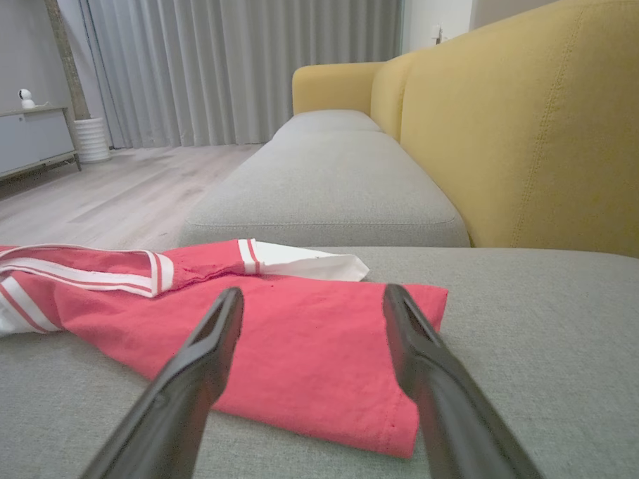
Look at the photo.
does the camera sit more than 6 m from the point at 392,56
no
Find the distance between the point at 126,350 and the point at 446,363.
A string stretched from the point at 126,350 to the point at 446,363 would measure 0.219 m.
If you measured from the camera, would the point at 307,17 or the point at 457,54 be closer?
Of the two, the point at 307,17 and the point at 457,54, the one nearest the camera is the point at 457,54.
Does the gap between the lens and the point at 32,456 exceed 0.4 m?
no
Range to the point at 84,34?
The distance from the camera to the point at 84,34 comes out to 3.395 m.
